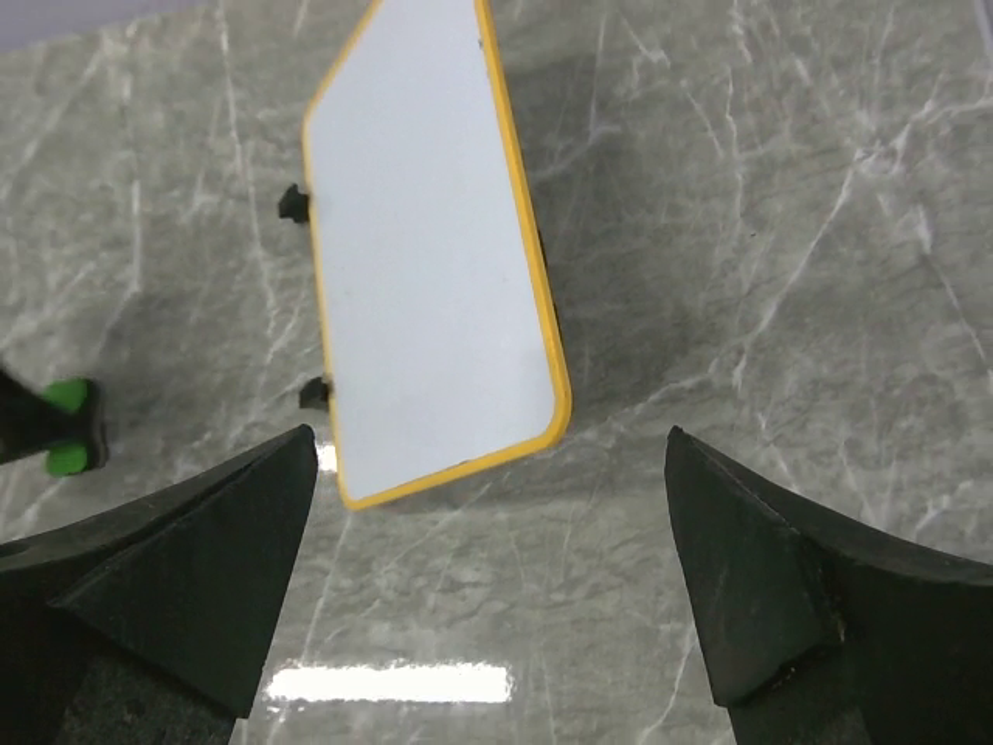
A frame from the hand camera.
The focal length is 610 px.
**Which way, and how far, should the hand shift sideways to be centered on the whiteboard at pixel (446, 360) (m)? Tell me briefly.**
Should be 0.027 m to the left.

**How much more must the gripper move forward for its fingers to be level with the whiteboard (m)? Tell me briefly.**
Estimated 0.115 m.

